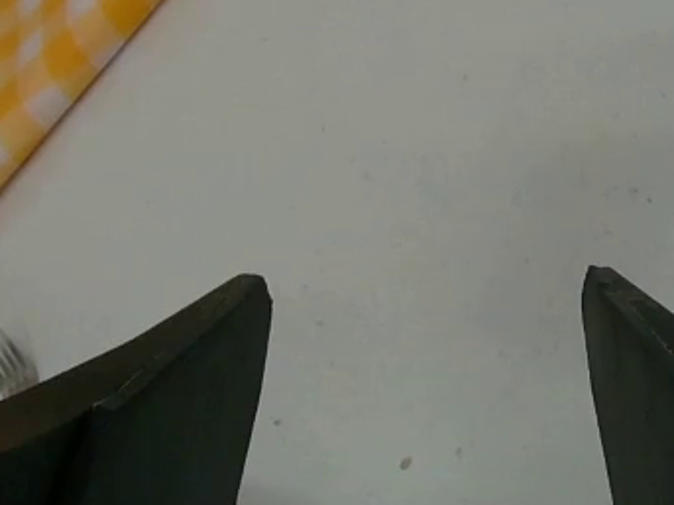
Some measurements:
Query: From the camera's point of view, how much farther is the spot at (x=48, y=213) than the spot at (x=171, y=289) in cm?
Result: Estimated 8.1 centimeters.
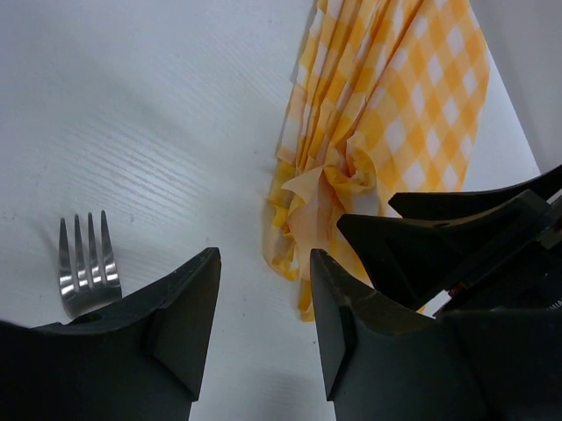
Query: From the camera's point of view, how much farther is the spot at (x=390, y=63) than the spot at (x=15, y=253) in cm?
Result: Estimated 15.1 centimeters.
